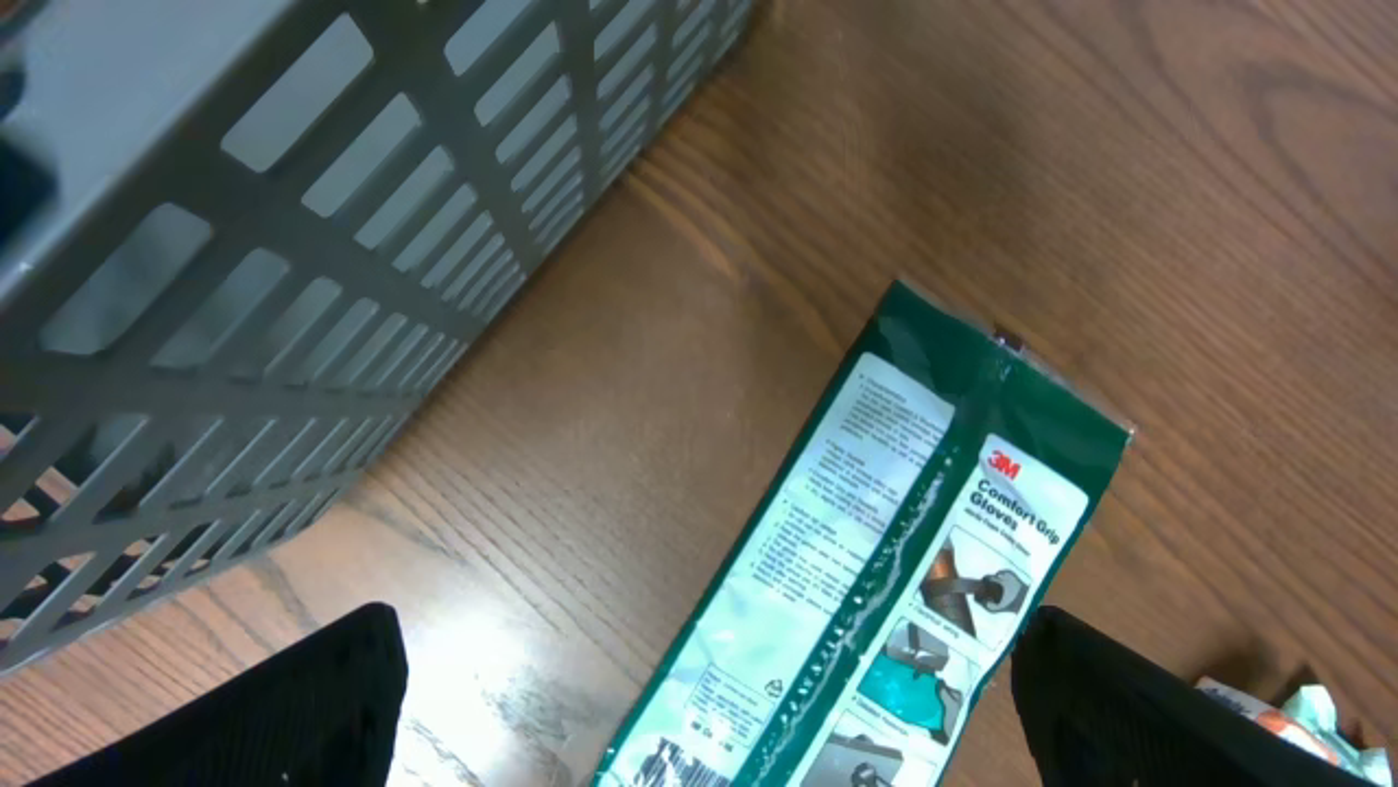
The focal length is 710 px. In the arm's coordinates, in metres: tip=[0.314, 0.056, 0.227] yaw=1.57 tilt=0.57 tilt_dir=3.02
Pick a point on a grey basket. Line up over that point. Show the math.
Grey basket: at (250, 298)
Where the gripper would land: (660, 524)
Offset right in the image ≈ -0.079 m
Offset up in the image ≈ 0.054 m
Image right, in the arm's axes = (cos(yaw), sin(yaw)) = (cos(1.57), sin(1.57)) = (0.001, 1.000)
Image up, in the arm's axes = (-sin(yaw), cos(yaw)) = (-1.000, 0.001)
Move = offset right · image right + offset up · image up = -0.079 · (0.001, 1.000) + 0.054 · (-1.000, 0.001) = (-0.054, -0.079) m
Target = tip + move = (0.314, 0.056) + (-0.054, -0.079) = (0.260, -0.023) m
Distance to move = √((-0.054)² + (-0.079)²) = 0.096 m
Lined up before moving (within 0.02 m)? 0.096 ≥ 0.02, so no
